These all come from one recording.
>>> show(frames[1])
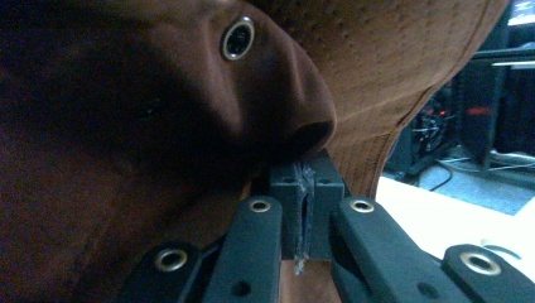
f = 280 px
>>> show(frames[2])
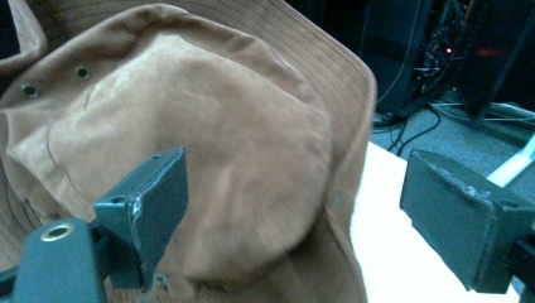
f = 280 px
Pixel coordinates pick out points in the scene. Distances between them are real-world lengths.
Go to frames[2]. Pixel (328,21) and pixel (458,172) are 58.4 inches apart.
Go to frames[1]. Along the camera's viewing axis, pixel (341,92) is 4.3 inches out.
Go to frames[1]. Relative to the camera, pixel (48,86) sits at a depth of 3.0 inches.
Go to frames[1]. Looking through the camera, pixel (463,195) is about 59.4 inches away.
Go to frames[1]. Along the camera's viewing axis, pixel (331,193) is 3.4 inches out.
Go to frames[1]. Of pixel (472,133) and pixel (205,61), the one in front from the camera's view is pixel (205,61).
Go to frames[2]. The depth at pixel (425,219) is 3.2 inches.
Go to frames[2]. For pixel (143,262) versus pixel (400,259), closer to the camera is pixel (143,262).
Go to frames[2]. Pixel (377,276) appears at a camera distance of 12.1 inches.
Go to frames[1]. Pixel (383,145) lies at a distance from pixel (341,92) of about 2.7 inches.
